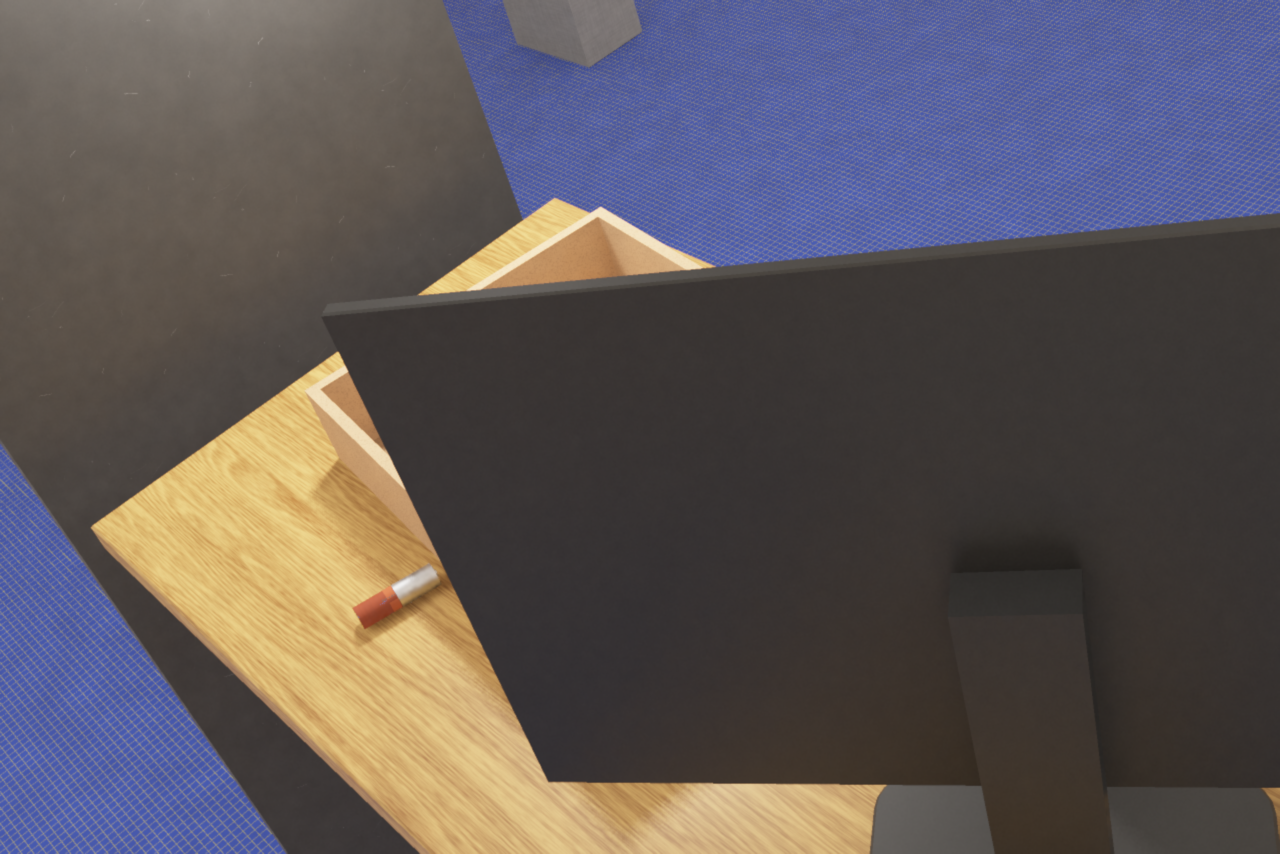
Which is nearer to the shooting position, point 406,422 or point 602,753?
point 406,422

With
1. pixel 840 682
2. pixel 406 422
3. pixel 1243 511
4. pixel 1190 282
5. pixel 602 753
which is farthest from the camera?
pixel 602 753

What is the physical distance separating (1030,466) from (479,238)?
1066 millimetres

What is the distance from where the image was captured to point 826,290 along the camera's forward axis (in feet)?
1.972

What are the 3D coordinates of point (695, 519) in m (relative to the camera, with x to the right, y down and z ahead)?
(0.024, 0.041, 0.701)

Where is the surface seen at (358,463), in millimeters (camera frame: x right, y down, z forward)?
(-223, 29, 1265)

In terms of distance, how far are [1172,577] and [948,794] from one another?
0.987 feet

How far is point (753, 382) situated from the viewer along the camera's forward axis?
2.099ft

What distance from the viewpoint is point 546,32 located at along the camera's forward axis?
3.567 metres

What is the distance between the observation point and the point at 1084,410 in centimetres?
61.7

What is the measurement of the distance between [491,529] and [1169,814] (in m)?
0.425

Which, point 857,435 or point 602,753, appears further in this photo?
point 602,753

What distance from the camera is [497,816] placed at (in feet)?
3.318

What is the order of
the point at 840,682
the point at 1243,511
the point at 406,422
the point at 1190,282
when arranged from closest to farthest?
1. the point at 1190,282
2. the point at 1243,511
3. the point at 406,422
4. the point at 840,682

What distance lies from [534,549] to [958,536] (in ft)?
0.633

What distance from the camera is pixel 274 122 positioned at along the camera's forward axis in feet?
4.712

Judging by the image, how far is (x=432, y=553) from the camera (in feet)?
3.980

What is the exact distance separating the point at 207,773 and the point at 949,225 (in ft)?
4.932

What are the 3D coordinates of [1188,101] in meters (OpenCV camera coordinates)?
(0.978, -0.580, 2.845)

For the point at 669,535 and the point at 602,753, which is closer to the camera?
the point at 669,535

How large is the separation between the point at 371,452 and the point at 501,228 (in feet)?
1.662

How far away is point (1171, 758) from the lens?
0.752 metres

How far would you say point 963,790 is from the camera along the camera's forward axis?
0.926 metres
